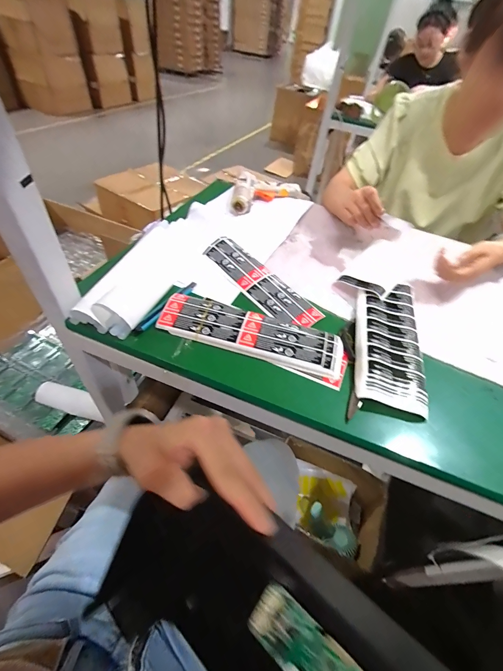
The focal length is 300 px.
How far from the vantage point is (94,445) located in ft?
0.874

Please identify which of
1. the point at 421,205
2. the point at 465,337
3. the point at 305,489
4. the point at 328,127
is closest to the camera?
the point at 465,337

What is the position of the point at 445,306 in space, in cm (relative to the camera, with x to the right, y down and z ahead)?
(34.4, -5.1, 53.4)

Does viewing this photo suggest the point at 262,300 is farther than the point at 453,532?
No

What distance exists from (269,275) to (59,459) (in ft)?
1.299

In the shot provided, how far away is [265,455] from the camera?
0.568 meters

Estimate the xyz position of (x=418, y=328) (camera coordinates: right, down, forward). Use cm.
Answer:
(26.2, -1.0, 47.2)

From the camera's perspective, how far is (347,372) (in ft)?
1.386

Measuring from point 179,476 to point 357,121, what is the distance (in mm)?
1954

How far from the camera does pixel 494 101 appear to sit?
0.574 m

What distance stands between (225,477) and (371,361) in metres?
0.275

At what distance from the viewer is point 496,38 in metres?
0.510

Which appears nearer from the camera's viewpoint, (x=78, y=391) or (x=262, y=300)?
(x=262, y=300)

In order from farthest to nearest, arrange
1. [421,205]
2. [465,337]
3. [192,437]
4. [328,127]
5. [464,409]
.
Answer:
[328,127] → [421,205] → [465,337] → [464,409] → [192,437]

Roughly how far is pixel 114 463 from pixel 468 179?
933 millimetres

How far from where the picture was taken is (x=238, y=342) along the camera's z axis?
0.427 metres

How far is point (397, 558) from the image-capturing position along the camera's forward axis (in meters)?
0.917

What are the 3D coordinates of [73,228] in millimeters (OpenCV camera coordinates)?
(-1114, -665, 1880)

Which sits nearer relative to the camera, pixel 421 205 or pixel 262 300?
pixel 262 300

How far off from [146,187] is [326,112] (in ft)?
3.871

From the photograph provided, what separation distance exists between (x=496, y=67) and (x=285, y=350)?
2.090ft

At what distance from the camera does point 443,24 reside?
5.225ft

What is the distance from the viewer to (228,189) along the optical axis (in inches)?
30.96
